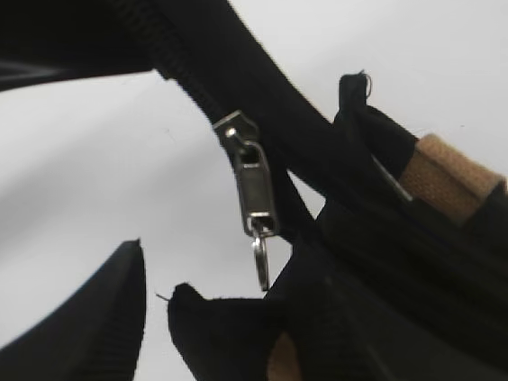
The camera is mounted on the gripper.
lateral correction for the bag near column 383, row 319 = Right.
